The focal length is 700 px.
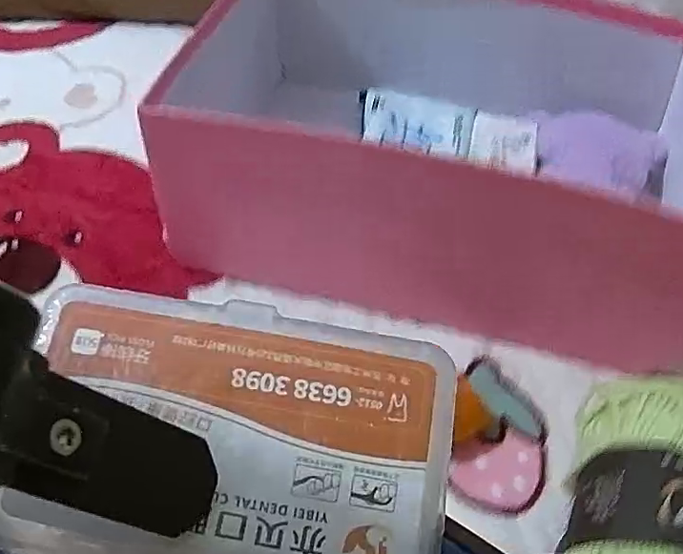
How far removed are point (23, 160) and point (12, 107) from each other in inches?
3.08

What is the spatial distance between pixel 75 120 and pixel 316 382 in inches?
16.64

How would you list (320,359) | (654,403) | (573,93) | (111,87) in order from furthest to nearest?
(111,87) → (573,93) → (654,403) → (320,359)

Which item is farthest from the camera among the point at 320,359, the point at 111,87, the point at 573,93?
the point at 111,87

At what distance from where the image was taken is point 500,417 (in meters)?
0.328

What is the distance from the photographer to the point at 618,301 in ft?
1.028

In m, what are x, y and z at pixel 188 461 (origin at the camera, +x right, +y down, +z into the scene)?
(-0.023, 0.029, 0.106)

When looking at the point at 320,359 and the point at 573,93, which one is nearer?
the point at 320,359

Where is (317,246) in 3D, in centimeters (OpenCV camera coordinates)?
(-1.2, -1.5, 34.4)

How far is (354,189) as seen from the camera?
12.24 inches

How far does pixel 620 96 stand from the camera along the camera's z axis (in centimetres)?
44.5

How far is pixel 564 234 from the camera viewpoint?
296mm

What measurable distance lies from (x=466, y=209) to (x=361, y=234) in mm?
54

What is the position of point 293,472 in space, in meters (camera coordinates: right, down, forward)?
(-0.008, 0.032, 0.115)

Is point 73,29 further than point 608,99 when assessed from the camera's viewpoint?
Yes

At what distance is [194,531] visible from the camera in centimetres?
10.8

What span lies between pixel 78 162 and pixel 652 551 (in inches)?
15.84

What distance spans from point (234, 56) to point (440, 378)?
331 mm

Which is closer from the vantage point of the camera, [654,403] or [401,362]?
[401,362]

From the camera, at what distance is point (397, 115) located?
1.486ft

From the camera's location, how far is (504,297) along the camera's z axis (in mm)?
334

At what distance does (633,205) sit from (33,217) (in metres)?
0.335

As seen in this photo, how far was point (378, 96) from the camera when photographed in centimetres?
46.4
